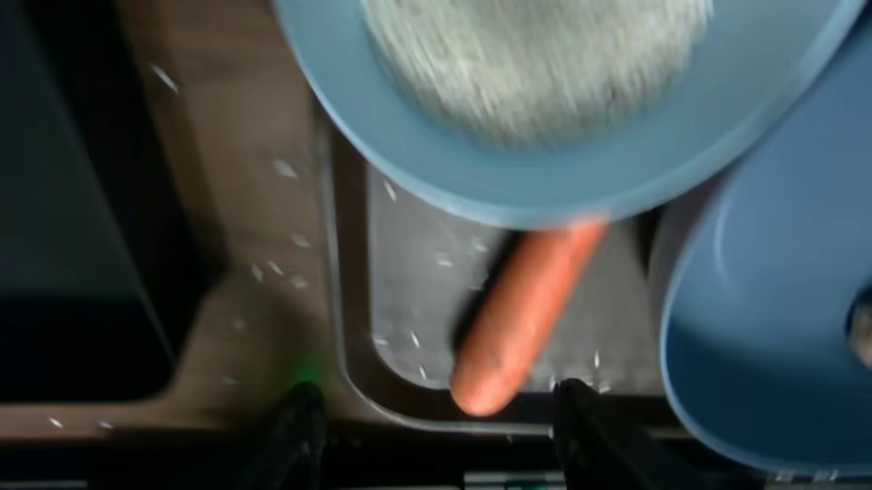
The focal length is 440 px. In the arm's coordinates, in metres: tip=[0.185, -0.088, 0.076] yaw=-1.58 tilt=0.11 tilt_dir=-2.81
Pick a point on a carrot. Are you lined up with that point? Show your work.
Carrot: at (522, 308)
Spot straight below the gripper: (429, 215)
Gap right in the image ~ 0.035 m
Gap up in the image ~ -0.030 m
Image right, in the arm's axes = (cos(yaw), sin(yaw)) = (cos(-1.58), sin(-1.58)) = (-0.009, -1.000)
Image up, in the arm's axes = (-sin(yaw), cos(yaw)) = (1.000, -0.009)
Move = gap right * image right + gap up * image up = 0.035 * (-0.009, -1.000) + (-0.030) * (1.000, -0.009) = (-0.030, -0.035) m
New position = tip + move = (0.185, -0.088) + (-0.030, -0.035) = (0.155, -0.123) m
Length of the move = sqrt((-0.030)**2 + (-0.035)**2) = 0.046 m
Lined up (within 0.02 m)? 0.046 >= 0.02, so no
